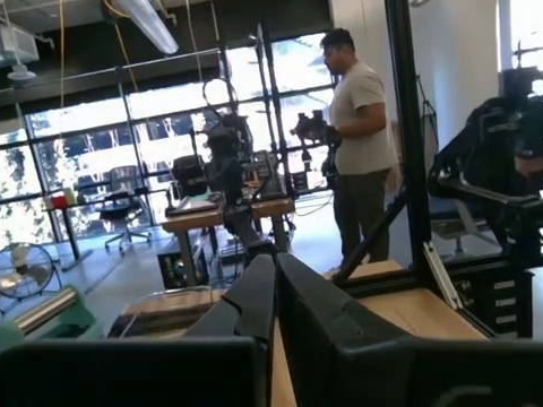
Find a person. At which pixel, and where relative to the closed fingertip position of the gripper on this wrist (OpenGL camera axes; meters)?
(360, 126), offset (0.498, 0.460, -2.021)

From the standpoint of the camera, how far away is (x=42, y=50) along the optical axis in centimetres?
444.4

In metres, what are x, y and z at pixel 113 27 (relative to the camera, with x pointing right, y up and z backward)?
(-2.014, 2.242, -4.515)

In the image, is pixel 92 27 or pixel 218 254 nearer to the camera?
pixel 218 254

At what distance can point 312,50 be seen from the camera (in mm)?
4571

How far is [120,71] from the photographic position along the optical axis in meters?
4.566

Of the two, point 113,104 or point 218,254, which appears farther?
point 113,104

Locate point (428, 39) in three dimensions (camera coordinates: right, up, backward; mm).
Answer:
(1674, 1769, -4067)

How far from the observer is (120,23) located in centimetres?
453.7

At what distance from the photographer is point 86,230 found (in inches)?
182.26

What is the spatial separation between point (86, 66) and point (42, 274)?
267.4 centimetres

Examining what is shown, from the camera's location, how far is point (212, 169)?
27.55 inches

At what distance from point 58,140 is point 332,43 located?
382.2cm

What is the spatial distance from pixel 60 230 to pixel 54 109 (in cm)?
156.8

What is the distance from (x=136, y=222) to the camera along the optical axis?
4.681 m

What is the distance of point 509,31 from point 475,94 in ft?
2.493

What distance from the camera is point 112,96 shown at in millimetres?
4581

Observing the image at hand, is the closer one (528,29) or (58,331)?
(58,331)
